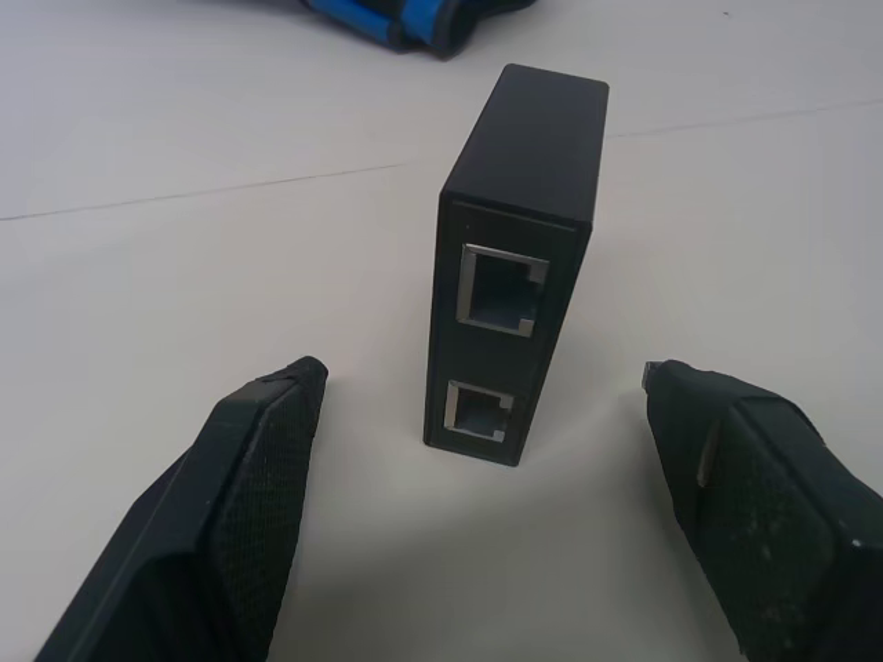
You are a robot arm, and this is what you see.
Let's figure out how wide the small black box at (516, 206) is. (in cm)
About 2 centimeters across.
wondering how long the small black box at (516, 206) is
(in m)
0.07 meters end to end.
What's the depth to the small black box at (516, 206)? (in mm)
Looks like 65 millimeters.
